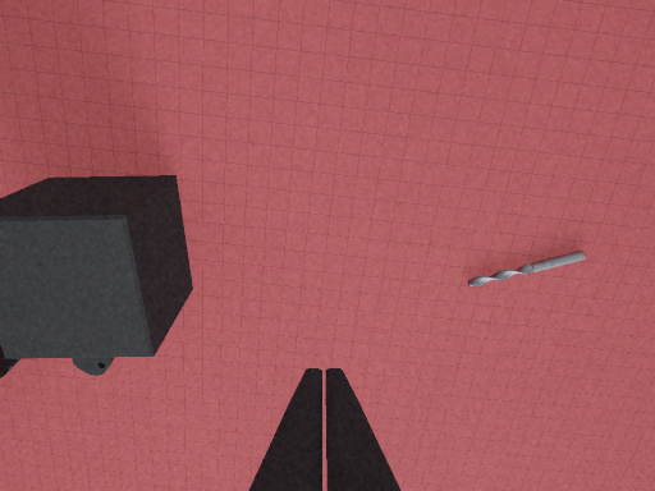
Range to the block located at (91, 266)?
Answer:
around 16.6 cm
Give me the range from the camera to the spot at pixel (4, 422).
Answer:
around 27.3 cm
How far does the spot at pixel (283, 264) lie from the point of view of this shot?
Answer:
around 23.2 cm
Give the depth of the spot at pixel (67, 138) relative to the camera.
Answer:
around 20.8 cm
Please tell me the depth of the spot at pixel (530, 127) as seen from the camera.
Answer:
around 20.6 cm
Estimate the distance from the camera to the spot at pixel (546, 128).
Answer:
around 20.6 cm
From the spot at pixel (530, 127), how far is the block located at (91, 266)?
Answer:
around 19.4 cm
